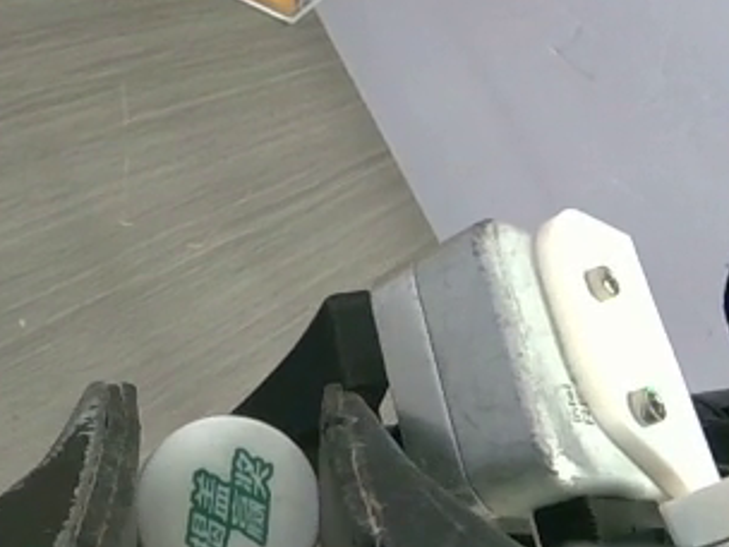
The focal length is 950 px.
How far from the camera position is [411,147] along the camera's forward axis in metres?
0.761

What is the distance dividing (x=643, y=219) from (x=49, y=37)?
432mm

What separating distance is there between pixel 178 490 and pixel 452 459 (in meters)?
0.041

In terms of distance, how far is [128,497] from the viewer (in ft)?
0.406

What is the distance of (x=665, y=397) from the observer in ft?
0.467

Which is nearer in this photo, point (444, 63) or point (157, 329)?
point (157, 329)

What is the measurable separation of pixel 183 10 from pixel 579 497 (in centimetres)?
56.2

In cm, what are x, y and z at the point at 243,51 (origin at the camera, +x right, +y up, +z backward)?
(-8.6, 15.6, -66.1)

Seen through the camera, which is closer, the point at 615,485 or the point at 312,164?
the point at 615,485

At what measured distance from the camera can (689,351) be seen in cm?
71.2

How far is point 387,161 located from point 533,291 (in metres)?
0.607

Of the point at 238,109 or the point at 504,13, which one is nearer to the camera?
the point at 238,109

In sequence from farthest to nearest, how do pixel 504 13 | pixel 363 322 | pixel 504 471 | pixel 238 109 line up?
pixel 504 13 → pixel 238 109 → pixel 363 322 → pixel 504 471

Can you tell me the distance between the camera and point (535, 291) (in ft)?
0.460

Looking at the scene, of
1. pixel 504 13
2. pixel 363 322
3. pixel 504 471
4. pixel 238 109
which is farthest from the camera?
pixel 504 13

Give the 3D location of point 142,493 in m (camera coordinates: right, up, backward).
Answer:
(-0.033, -0.033, -0.138)

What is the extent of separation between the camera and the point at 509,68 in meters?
0.725

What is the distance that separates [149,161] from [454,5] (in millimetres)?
295

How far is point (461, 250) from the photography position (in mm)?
142

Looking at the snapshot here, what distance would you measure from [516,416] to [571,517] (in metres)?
0.015

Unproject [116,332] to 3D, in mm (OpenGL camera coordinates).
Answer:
(-133, -31, -492)

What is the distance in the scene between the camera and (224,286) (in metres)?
0.563

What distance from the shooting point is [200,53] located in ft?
2.052
